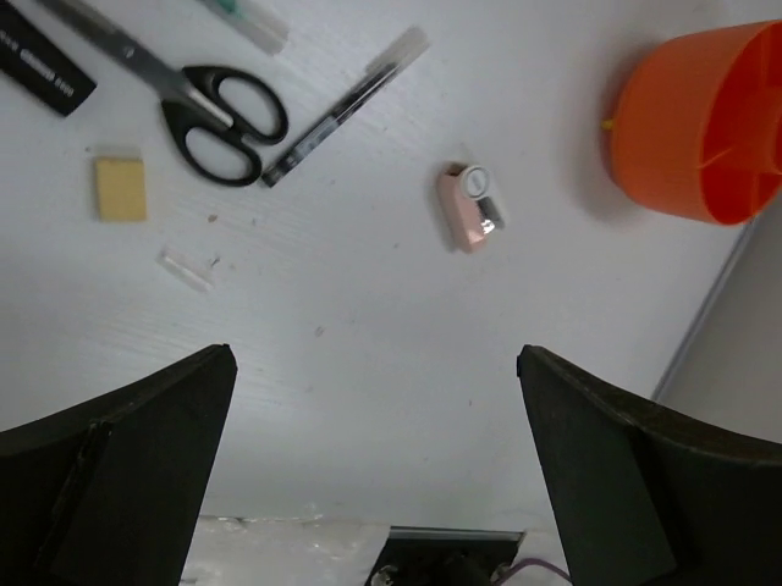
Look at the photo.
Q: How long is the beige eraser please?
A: 3.2 centimeters
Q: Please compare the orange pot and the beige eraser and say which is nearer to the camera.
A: The beige eraser
